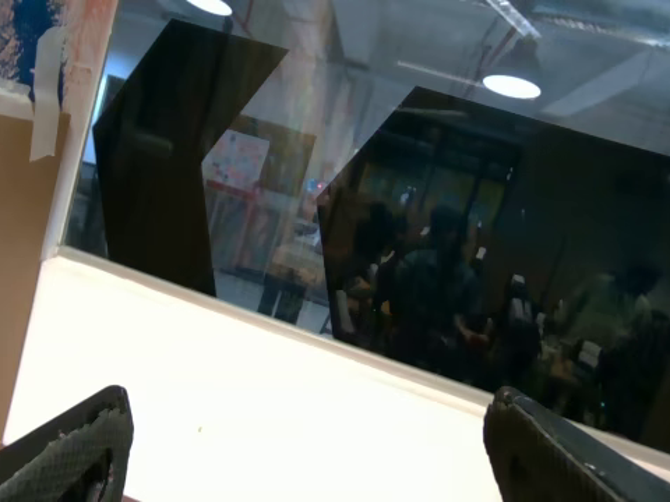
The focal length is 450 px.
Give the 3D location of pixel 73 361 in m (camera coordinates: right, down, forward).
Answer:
(-0.459, 0.195, 0.764)

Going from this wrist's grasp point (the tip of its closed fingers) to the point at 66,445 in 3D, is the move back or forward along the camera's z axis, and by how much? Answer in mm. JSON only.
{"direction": "back", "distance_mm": 25}

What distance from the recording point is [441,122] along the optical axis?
70.6cm

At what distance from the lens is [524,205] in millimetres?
709

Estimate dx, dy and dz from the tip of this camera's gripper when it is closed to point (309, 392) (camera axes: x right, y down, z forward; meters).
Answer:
(-0.035, 0.195, 0.637)

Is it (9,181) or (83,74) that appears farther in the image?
(83,74)

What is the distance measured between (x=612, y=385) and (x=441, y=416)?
0.267 m

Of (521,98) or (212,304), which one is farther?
(212,304)

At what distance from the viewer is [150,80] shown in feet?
2.426

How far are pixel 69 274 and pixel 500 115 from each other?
29.54 inches

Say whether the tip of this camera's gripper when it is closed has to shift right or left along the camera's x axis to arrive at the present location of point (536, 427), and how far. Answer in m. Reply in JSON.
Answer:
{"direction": "right", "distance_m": 0.041}

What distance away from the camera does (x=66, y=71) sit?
0.666m

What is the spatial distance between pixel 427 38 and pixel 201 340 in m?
0.596

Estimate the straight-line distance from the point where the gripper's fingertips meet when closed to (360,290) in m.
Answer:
0.649

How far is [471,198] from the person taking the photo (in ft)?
2.342

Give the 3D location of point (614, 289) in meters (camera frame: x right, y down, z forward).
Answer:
(0.423, 0.058, 0.710)

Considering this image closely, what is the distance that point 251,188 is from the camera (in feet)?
2.425

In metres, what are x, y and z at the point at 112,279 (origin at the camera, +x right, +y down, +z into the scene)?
(-0.379, 0.049, 0.747)

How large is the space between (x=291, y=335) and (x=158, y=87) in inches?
18.46

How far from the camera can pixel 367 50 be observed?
0.703 meters

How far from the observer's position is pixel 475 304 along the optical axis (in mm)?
729

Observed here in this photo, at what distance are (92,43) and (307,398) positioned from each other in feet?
2.206

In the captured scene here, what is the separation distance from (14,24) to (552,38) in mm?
742

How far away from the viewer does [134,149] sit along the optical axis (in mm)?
753
